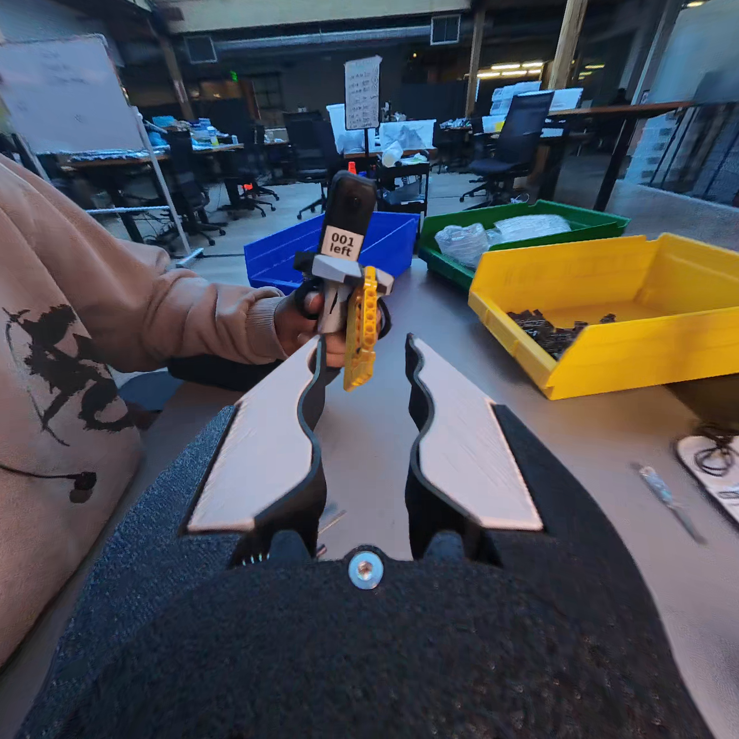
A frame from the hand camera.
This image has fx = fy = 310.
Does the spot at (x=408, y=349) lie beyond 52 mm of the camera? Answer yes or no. Yes.
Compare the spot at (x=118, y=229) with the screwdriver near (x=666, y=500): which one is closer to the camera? The screwdriver near (x=666, y=500).
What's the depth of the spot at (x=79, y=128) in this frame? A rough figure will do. 2265 mm.
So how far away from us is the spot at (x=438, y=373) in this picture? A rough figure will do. 108 mm.
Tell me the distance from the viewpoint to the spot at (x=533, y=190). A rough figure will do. 3964 mm.
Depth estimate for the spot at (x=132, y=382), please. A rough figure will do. 475 mm.
